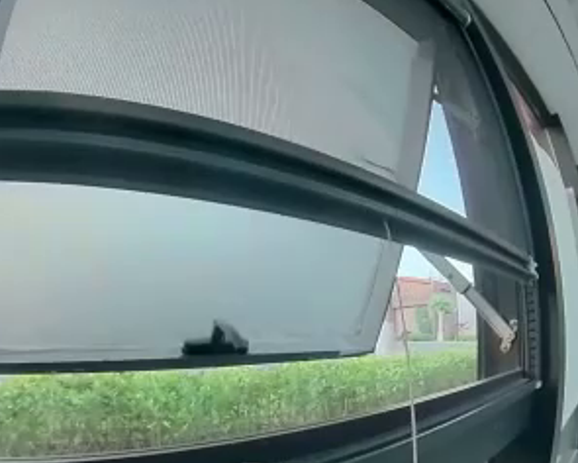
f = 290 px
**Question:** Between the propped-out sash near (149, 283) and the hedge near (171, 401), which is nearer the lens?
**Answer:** It looks like the propped-out sash is nearer.

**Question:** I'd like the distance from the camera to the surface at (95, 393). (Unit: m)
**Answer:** 0.844 metres.

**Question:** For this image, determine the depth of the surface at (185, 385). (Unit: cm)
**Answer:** The camera is 97.8 centimetres from the surface at (185, 385).

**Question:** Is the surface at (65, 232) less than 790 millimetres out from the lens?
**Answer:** Yes

